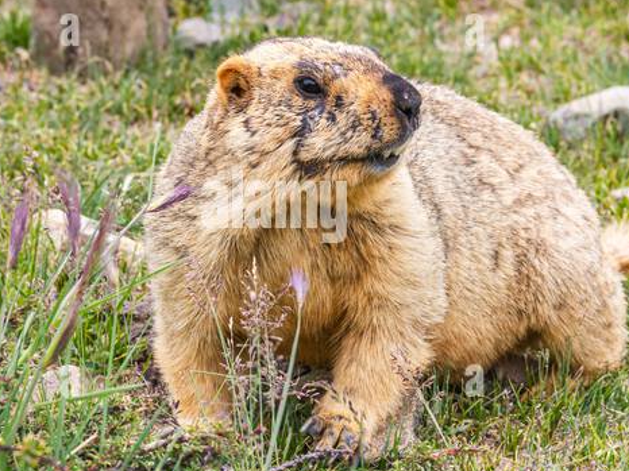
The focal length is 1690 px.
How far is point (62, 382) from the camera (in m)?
4.281
